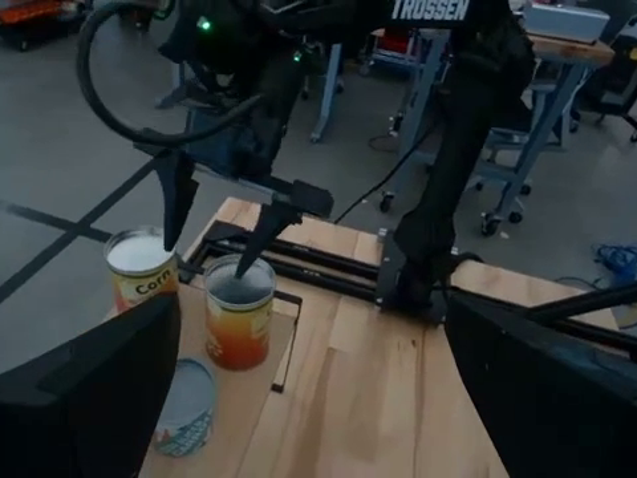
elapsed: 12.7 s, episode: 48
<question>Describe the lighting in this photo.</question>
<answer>Dim, with a dark, bluish cast</answer>
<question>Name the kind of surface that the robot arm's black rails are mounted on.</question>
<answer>The rails are mounted on a light wooden tabletop.</answer>
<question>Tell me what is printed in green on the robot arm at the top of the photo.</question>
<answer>The lettering on the arm at the top is white, not green, and it reads "TROSSEN".</answer>
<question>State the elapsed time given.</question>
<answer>The elapsed time given is 12.7 s.</answer>
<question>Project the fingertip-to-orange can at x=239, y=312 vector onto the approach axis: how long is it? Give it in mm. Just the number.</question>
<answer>240</answer>
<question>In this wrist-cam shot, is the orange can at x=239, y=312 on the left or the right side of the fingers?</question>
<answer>left</answer>
